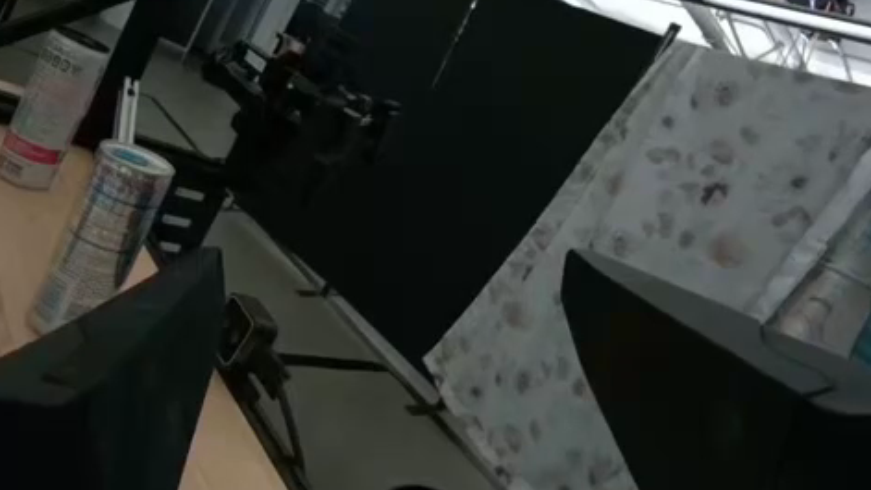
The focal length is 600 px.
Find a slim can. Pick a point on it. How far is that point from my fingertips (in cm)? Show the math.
Where the fingertips would meet: at (403, 282), depth ≈ 11.0 cm
Slim can: at (115, 209), depth ≈ 39.1 cm
Forward = object depth - fingertip depth = 39.1 - 11.0 = 28.1 cm
Right of the fingertips ≈ -16.2 cm
Down from the fingertips ≈ 0.2 cm
Distance = √(forward² + right² + down²) = √(28.1² + (-16.2)² + 0.2²) = 32.4 cm
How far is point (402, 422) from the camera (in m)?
2.459
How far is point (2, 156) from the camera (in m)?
0.584
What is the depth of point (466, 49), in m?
3.163
